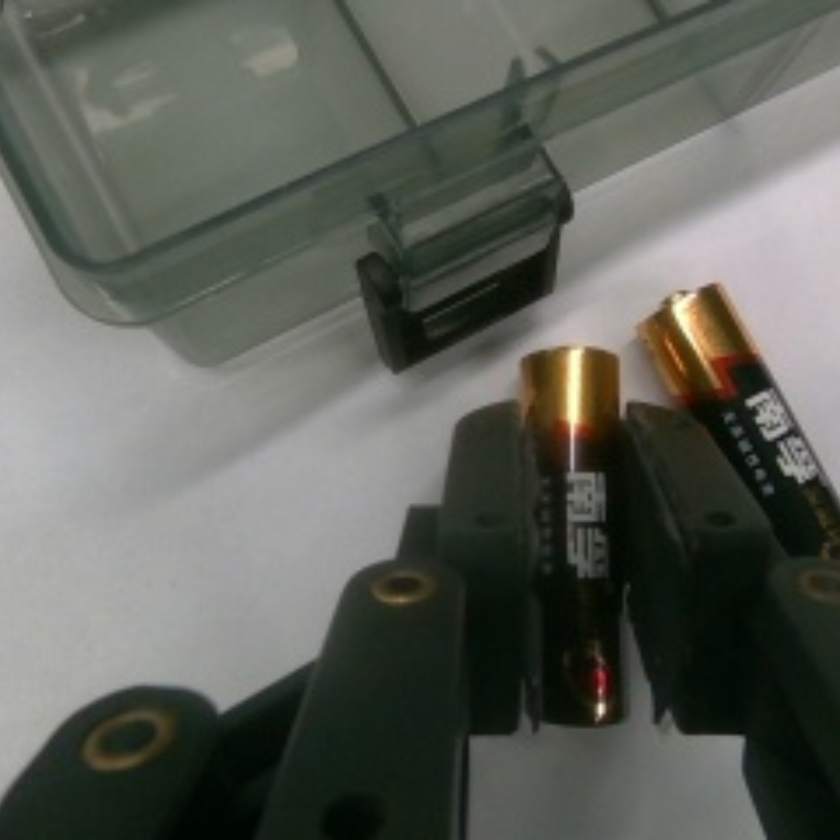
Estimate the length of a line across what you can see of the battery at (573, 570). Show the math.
Actual span ≈ 4.6 cm
Edges: (569, 347), (577, 725)
Span in the image = √((577 − 569)² + (725 − 347)²) = 378 px
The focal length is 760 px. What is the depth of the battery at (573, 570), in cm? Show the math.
Depth = focal length × actual span ÷ span in the image = 760 × 4.6 ÷ 378 = 9.2 cm
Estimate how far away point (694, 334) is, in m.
0.109
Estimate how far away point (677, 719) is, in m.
0.080
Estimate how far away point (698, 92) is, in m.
0.102
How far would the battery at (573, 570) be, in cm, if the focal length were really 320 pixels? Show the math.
Depth = focal length × actual span ÷ span in the image = 320 × 4.6 ÷ 378 = 3.9 cm
